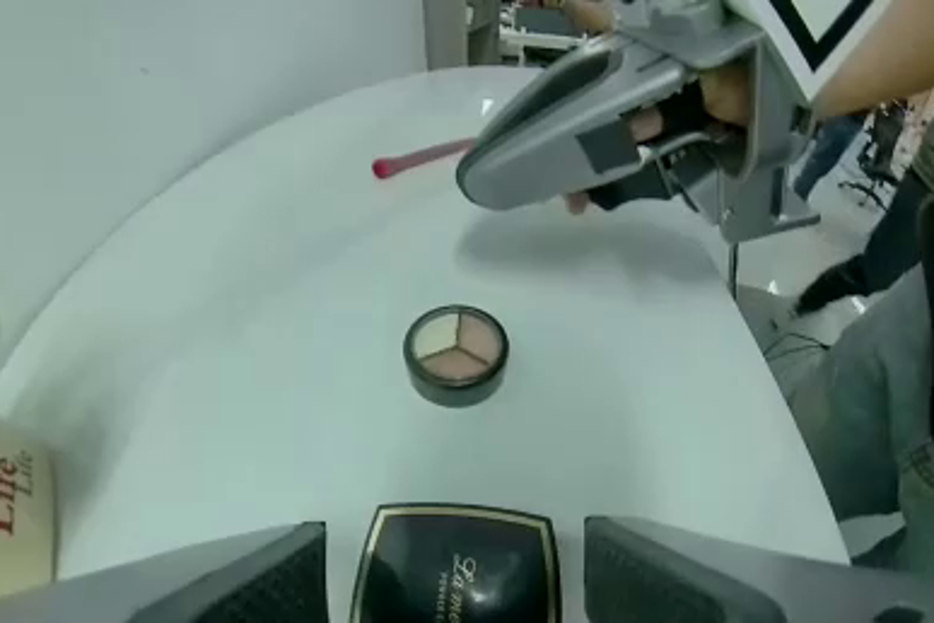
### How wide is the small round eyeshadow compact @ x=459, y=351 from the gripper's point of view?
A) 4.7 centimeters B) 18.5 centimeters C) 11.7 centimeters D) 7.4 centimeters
A) 4.7 centimeters

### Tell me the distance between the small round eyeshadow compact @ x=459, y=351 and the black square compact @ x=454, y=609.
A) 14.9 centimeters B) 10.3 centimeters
B) 10.3 centimeters

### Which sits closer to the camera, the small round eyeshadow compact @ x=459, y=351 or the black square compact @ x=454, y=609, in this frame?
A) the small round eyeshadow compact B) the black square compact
B) the black square compact

